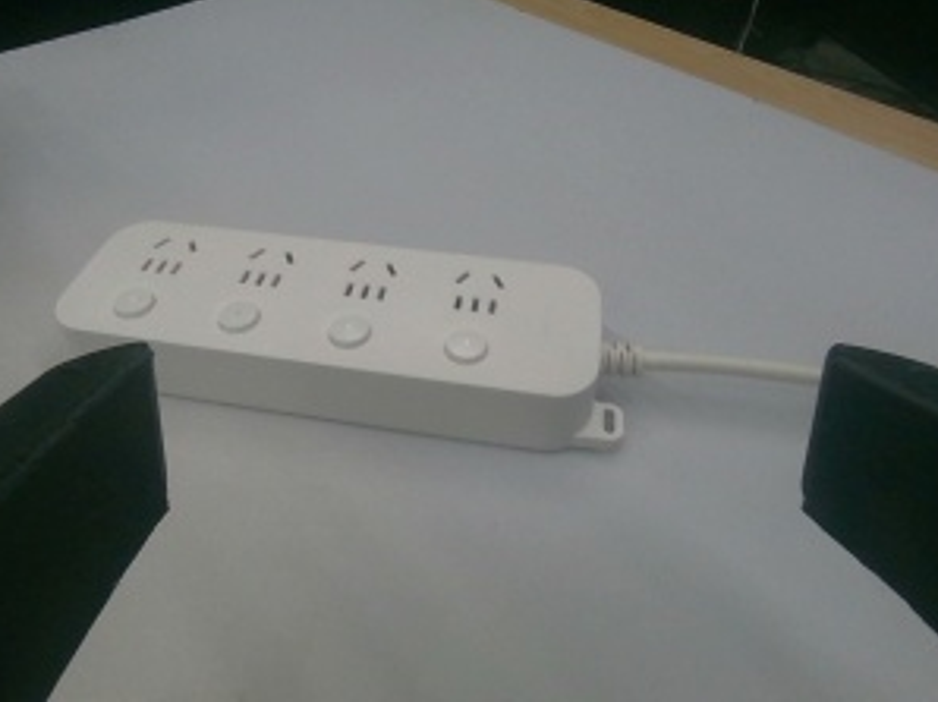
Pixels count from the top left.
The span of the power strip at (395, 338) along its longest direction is 8 in.
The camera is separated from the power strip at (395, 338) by 10 in.
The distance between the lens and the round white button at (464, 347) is 9 in.
